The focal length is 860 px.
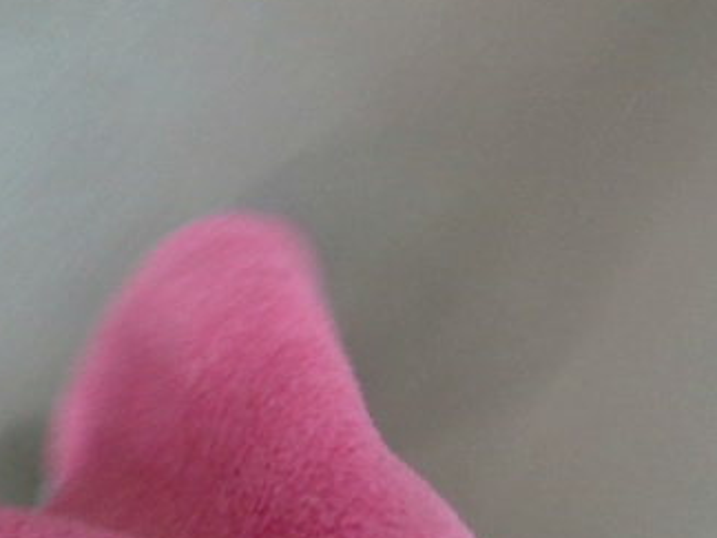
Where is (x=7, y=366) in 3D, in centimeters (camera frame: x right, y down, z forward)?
(-11.5, 3.2, 29.0)

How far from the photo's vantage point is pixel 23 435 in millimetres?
292

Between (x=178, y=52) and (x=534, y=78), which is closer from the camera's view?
(x=178, y=52)

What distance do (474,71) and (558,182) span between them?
60 millimetres

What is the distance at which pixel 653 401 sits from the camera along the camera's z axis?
1.244ft

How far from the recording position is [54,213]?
0.968 ft

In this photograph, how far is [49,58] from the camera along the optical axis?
0.29 m

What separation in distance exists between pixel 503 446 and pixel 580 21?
186mm

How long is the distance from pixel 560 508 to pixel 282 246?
164 mm

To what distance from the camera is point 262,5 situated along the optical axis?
12.59 inches

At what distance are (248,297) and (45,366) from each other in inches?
4.63

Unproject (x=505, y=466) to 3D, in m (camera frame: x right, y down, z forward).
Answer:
(0.061, 0.081, 0.353)

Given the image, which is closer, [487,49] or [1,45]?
[1,45]

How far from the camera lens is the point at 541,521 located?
1.176ft

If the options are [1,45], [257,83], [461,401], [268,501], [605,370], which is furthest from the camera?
[605,370]

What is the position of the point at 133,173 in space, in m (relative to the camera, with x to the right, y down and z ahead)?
(-0.078, -0.033, 0.304)

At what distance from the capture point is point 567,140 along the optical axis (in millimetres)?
365

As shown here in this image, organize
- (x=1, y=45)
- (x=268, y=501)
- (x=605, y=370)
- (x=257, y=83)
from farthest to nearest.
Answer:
1. (x=605, y=370)
2. (x=257, y=83)
3. (x=1, y=45)
4. (x=268, y=501)

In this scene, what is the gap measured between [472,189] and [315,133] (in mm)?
69

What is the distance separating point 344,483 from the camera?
13.5 centimetres

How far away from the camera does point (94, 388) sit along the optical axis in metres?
0.23

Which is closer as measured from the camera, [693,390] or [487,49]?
[487,49]

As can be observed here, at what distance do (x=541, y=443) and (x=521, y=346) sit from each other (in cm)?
4.2
